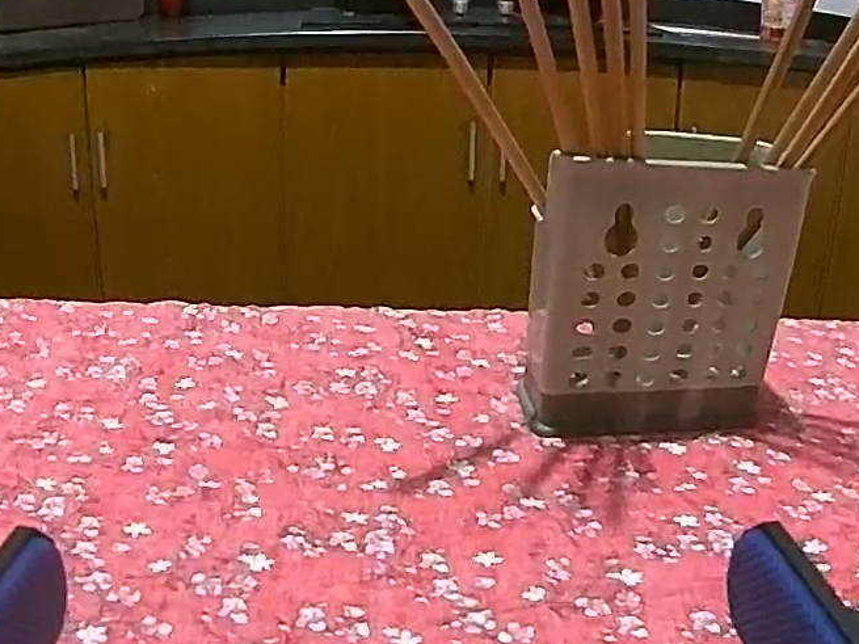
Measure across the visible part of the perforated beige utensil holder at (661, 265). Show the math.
Actual size ~ 15.8 cm
Edge pixels: (650, 433), (681, 134)
Size in pixels = sqrt((681 - 650)**2 + (433 - 134)**2) = 301 px
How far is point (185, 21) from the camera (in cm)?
169.4
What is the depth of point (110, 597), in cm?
28.1
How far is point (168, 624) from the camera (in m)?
0.271
